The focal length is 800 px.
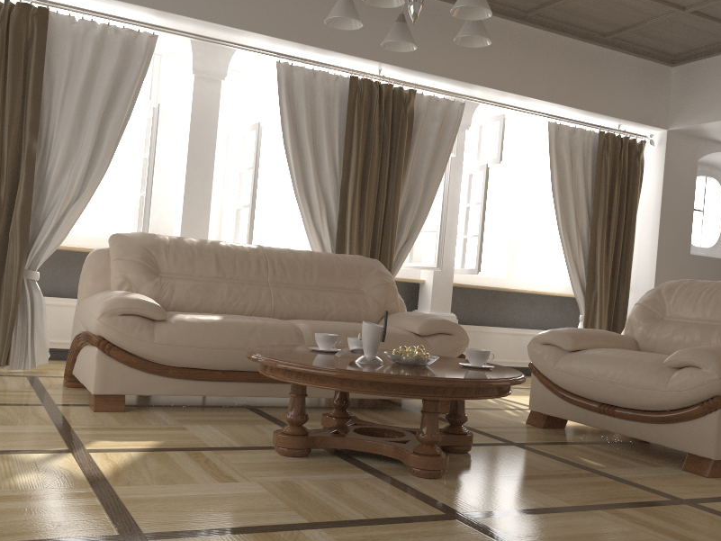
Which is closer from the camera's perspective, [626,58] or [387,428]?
[387,428]

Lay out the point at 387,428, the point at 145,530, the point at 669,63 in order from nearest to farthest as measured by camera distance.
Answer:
1. the point at 145,530
2. the point at 387,428
3. the point at 669,63

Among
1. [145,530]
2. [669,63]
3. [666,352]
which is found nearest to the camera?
[145,530]

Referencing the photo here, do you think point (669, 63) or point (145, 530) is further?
point (669, 63)

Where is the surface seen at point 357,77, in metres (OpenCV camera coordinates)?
(-0.02, -1.38, 5.76)

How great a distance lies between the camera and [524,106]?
663cm

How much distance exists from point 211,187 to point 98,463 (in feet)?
10.6

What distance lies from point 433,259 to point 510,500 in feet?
13.0

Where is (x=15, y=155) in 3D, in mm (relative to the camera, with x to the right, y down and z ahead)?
(-2061, -688, 4788)

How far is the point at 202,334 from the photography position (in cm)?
392

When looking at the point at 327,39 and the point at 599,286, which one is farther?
the point at 599,286

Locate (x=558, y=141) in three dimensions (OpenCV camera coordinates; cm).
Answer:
(167, -108, 673)

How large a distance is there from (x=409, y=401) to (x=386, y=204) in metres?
1.61

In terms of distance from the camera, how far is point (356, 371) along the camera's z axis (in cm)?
281

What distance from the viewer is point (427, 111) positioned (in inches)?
241

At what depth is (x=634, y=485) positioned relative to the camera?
3.13 meters

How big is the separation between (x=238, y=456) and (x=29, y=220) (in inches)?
99.1

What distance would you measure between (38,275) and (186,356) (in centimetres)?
157

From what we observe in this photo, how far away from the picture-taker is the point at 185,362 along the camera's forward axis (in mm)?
3887

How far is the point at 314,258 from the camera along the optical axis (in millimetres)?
4960

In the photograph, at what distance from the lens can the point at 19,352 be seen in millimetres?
4842

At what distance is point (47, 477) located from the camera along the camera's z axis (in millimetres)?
2522

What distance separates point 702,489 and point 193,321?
241 centimetres
